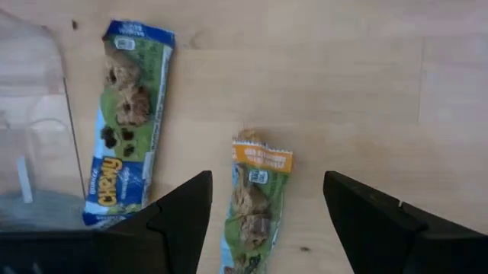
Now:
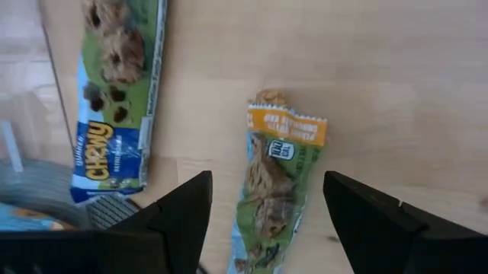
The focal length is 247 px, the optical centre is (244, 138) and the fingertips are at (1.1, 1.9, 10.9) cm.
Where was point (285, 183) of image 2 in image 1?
[262, 202]
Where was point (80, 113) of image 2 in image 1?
[96, 150]
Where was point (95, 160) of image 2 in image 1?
[106, 189]
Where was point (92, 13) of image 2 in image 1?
[111, 73]
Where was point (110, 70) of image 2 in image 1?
[122, 115]
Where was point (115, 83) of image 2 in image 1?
[126, 125]
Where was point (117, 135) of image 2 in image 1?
[125, 168]
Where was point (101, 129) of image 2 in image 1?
[113, 163]
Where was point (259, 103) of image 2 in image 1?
[241, 140]
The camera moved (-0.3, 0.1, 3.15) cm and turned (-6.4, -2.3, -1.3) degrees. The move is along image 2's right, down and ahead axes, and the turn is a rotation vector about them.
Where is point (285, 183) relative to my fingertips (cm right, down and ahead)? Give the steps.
Same point in image 1: (262, 202)
Lens distortion: small
Without the rotation = (262, 202) rotated by (6.4, 2.3, 1.3) degrees = (270, 174)
Shift in x = 270 - 285 = -15 px
Pixels from centre = 270 - 244 = 26 px
Depth = (focal length * move right - pixels from centre * move ahead) / shift = (247 * (-0.3) - 26 * 3.15) / (-15) = (-74.1 - 81.9) / (-15) = -156 / (-15) = 10.4 cm
Right of the camera = (x - centre x) * depth / focal length = (285 - 244) * 10.4 / 247 = 1.7 cm
Down from the camera = (y - centre y) * depth / focal length = (183 - 138) * 10.4 / 247 = 1.9 cm
From the fingertips = (right, down, depth) - fingertips = (1.7, 1.9, 10.4) - (1.1, 1.9, 10.9) = (0.6, 0.0, -0.5) cm
Between the fingers? yes
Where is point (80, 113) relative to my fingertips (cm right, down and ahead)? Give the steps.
Same point in image 1: (96, 150)
Lens distortion: small
Without the rotation = (96, 150) rotated by (6.4, 2.3, 1.3) degrees = (109, 119)
Shift in x = 109 - 80 = 29 px
Pixels from centre = 109 - 244 = -135 px
Depth = (focal length * move right - pixels from centre * move ahead) / shift = (247 * (-0.3) - (-135) * 3.15) / 29 = (-74.1 - (-425.25)) / 29 = 351.15 / 29 = 12.1 cm
Right of the camera ≈ -8.2 cm
Down from the camera ≈ -1.2 cm
From the fingertips = (right, down, depth) - fingertips = (-8.2, -1.2, 12.1) - (1.1, 1.9, 10.9) = (-9.3, -3.1, 1.2) cm
Between the fingers? no
